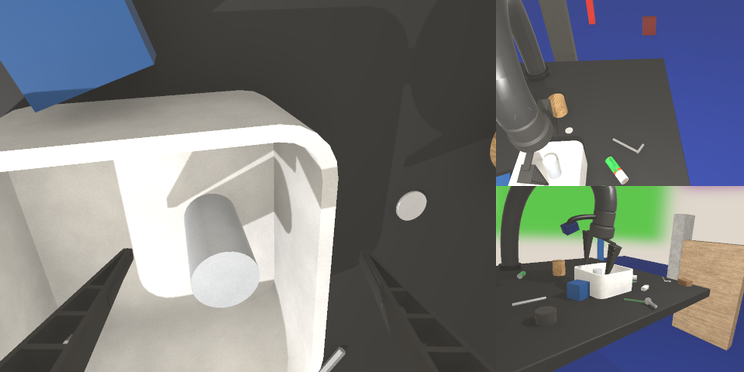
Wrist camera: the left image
Say the depth of the cylinder located at (x=218, y=252). (in m)
0.144 m
How far back from the block located at (x=71, y=46) is the coin located at (x=411, y=206) along the optical axis (m)?
0.117 m
Is the gap between the camera and the bin located at (x=148, y=216) smaller than 0.46 m? Write 1 for yes and 0 for no.
1
What's the range from the camera to the spot at pixel (x=327, y=336) (m)?
0.271 m
Which has the larger distance to the camera, the spot at pixel (x=258, y=50) or the spot at pixel (x=491, y=156)?
the spot at pixel (x=491, y=156)
Given the spot at pixel (x=383, y=358) and the spot at pixel (x=391, y=96), return the one closer to the camera.
the spot at pixel (x=391, y=96)
